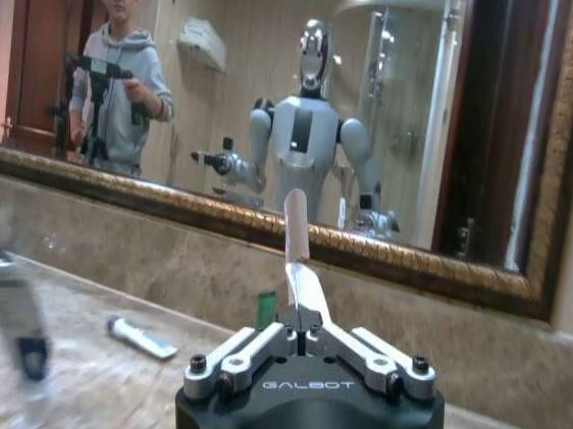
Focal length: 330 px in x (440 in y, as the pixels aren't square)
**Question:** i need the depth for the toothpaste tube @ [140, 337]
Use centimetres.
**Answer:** It's 49.7 centimetres away.

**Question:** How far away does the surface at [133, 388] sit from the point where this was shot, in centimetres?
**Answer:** It's roughly 41.2 centimetres from the lens.

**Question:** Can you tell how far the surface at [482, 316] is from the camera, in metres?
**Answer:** The surface at [482, 316] sits about 0.520 metres away.

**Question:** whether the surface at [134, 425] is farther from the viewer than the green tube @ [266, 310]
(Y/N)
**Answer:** N

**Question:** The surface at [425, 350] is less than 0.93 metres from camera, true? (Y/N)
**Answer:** Y

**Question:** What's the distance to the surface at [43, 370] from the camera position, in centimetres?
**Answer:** Roughly 33.0 centimetres.

